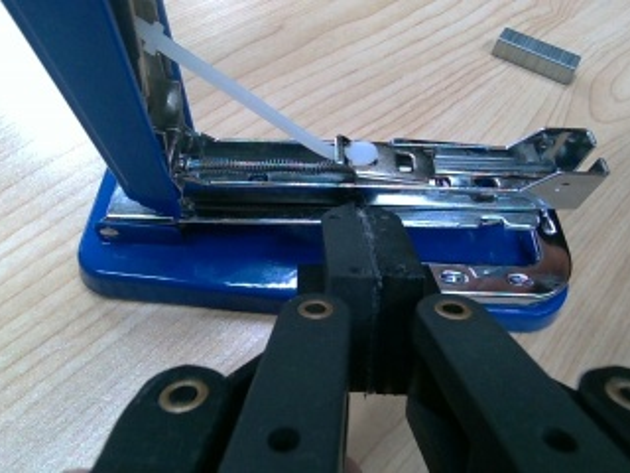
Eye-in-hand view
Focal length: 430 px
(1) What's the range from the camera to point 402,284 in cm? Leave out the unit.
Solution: 6.7
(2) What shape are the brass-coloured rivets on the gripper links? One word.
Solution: Round
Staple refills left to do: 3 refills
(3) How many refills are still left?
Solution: 3 refills
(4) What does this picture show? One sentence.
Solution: A black gripper is positioned at an opened blue stapler on a wooden surface, with a strip of staples nearby.
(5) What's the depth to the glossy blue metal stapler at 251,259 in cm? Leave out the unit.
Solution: 11.2
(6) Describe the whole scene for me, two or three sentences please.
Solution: A blue stapler lies open on a light wood-grain surface, with its metal magazine, spring and a white plastic strip exposed. A black gripper reaches in from the bottom, with its jaws together in front of the stapler. A small strip of staples lies on the surface at the upper right.
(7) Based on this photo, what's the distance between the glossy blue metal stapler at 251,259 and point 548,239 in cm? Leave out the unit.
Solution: 8.2
